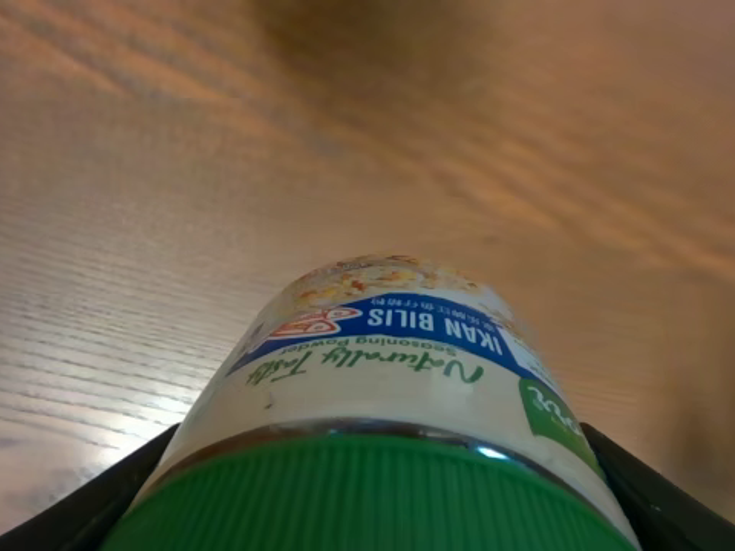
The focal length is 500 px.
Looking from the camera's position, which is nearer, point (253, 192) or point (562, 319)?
point (253, 192)

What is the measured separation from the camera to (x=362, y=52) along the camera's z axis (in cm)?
26.4

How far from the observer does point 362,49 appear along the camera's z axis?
26.4 cm

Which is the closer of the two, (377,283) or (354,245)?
(377,283)

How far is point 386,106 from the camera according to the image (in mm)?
273

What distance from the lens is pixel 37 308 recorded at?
0.242 m

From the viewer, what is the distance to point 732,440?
402mm

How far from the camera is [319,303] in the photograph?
3.35 inches

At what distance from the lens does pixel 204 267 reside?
0.854ft

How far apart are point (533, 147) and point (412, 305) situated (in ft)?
0.837

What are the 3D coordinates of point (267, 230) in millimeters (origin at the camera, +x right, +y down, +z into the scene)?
(-53, -24, 266)

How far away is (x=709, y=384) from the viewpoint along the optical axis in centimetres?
38.3

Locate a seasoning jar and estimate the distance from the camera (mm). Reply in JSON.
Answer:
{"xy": [375, 360], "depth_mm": 67}

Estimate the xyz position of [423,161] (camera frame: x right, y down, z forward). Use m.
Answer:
(0.032, -0.065, 0.284)

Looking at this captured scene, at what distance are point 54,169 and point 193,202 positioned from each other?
6.4 cm

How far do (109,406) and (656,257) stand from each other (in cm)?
35.8

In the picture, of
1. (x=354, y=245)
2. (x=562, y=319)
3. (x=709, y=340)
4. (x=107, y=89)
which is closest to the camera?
(x=107, y=89)
